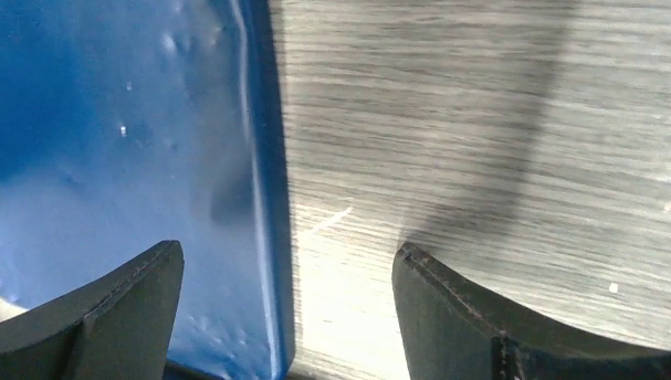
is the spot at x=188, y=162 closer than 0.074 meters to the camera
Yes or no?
no
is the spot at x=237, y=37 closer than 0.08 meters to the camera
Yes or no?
no
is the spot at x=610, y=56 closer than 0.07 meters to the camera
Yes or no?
no
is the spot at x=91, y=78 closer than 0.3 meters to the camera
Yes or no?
yes
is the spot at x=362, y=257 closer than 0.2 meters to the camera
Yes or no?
yes
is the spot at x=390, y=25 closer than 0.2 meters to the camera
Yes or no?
yes
